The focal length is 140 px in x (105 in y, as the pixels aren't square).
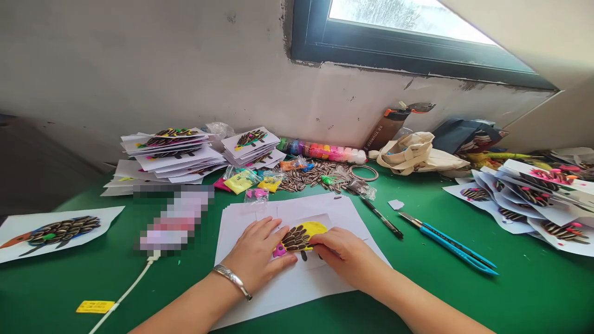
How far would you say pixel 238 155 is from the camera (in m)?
0.392

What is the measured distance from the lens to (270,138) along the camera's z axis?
0.429 m

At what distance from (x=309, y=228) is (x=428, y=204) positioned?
35.7cm

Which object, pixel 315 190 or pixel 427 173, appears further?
pixel 427 173

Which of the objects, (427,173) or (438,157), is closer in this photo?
(438,157)

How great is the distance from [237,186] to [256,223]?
0.134 meters

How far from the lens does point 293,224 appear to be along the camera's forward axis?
0.981ft

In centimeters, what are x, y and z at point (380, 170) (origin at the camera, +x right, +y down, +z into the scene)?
(29.6, 1.6, 49.7)

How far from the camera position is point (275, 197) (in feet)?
1.178

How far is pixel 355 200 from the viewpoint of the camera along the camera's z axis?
380 mm

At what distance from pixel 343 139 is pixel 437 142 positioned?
37.4 cm

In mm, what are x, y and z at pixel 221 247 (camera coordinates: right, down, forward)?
(-133, 191, 259)

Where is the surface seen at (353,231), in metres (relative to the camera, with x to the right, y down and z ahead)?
(0.122, 0.179, 0.303)

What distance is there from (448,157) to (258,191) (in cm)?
59.9

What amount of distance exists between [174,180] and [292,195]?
27.6cm

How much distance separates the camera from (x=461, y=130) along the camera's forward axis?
20.08 inches

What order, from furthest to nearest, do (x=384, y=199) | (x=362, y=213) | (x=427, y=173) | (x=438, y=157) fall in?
(x=427, y=173)
(x=438, y=157)
(x=384, y=199)
(x=362, y=213)

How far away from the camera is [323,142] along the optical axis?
1.885 ft

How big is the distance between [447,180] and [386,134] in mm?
295

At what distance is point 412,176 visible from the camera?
488 millimetres

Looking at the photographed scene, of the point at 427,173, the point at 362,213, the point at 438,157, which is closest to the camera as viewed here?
the point at 362,213

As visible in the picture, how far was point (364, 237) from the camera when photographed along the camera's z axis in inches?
11.70
